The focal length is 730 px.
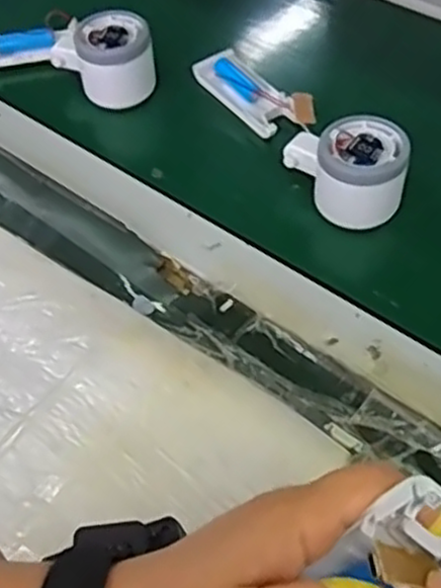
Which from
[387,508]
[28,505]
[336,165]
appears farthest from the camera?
[336,165]

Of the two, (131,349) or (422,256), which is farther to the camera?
(422,256)

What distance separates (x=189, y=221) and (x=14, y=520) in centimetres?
23.4

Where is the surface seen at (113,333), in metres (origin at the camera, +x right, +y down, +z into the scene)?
(-0.065, 0.024, 0.449)

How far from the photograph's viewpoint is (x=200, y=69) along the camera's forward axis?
0.611 m

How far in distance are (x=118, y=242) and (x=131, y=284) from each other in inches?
1.29

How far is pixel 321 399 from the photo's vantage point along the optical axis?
42.4 centimetres

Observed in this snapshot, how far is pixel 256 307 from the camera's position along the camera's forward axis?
47.0 centimetres

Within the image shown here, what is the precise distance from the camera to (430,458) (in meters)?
0.396

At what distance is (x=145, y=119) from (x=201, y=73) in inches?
2.31

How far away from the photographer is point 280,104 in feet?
1.913

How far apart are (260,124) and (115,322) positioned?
20.9 cm

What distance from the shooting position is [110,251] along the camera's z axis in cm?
49.4

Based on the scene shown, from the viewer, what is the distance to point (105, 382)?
0.425 meters

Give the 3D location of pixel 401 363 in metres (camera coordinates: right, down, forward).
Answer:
(0.107, 0.041, 0.433)

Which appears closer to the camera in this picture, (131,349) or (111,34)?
(131,349)

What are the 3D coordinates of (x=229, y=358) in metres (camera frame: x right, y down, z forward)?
(0.005, 0.039, 0.440)

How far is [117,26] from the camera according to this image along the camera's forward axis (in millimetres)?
584

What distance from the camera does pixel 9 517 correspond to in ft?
1.250

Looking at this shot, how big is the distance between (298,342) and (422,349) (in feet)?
0.241

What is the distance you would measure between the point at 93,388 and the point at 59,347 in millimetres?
39

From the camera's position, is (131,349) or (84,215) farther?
(84,215)

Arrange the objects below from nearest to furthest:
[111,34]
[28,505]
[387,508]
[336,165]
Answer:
1. [387,508]
2. [28,505]
3. [336,165]
4. [111,34]
